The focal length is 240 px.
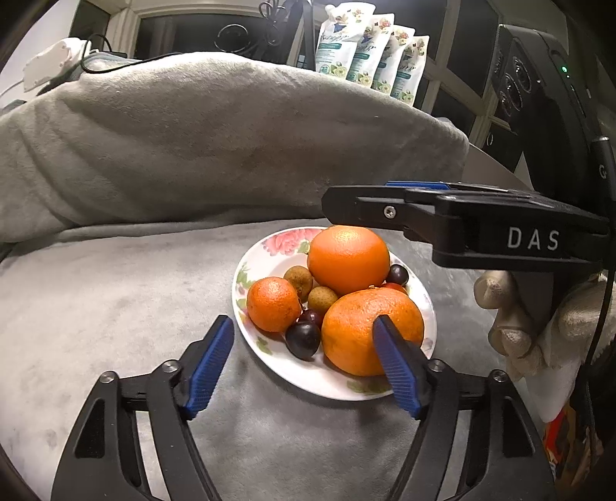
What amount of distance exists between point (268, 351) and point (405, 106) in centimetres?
35.4

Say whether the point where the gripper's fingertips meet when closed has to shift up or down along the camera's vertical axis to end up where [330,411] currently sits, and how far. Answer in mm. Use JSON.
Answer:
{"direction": "down", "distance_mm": 73}

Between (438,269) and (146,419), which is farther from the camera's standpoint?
(438,269)

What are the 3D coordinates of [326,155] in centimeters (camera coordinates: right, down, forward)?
(2.9, -12.2, 26.9)

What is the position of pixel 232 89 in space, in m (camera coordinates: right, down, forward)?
(-0.067, -0.158, 0.177)

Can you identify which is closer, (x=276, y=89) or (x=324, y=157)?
(x=276, y=89)

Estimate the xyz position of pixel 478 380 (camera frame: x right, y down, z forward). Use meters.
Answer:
(0.064, 0.046, 0.060)

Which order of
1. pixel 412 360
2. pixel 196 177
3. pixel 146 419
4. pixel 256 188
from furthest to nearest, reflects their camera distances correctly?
1. pixel 256 188
2. pixel 196 177
3. pixel 146 419
4. pixel 412 360

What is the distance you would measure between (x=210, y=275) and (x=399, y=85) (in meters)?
0.563

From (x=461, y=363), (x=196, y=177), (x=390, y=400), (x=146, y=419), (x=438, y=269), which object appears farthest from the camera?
(x=438, y=269)

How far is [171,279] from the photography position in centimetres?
19.7

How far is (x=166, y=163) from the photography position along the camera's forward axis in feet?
0.641

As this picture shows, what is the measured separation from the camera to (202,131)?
0.623ft

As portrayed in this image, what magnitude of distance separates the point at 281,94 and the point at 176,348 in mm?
249

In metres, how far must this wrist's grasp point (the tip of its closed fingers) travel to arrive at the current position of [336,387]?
0.052

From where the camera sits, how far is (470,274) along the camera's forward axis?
0.998 feet

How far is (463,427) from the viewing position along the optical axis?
125mm

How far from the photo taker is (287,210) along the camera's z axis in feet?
1.005

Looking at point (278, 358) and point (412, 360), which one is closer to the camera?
point (412, 360)

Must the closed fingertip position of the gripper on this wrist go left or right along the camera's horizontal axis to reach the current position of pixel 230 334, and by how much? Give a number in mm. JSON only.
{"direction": "left", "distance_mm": 36}

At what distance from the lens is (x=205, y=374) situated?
0.075 meters

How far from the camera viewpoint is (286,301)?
14.7cm

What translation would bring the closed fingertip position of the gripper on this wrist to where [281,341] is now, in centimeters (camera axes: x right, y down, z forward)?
(-1.5, 2.7, 3.1)

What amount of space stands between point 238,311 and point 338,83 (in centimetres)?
26.2

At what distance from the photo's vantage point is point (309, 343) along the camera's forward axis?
146 millimetres

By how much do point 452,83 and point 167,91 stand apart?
1.676 metres

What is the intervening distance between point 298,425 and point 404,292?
0.475ft
